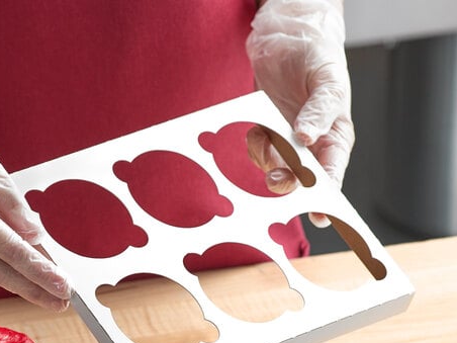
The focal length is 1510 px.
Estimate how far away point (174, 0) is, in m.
1.266
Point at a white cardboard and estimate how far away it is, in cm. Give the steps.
Location: (229, 229)
Endpoints: (16, 183), (404, 308)
Apparent size = sqrt((404 - 16)^2 + (308 - 183)^2) = 408 px
Physical size: about 26.7 cm
Depth = focal length * physical size / apparent size = 1510 * 26.7 / 408 = 98.8 cm
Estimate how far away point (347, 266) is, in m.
1.272
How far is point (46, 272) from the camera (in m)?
0.943
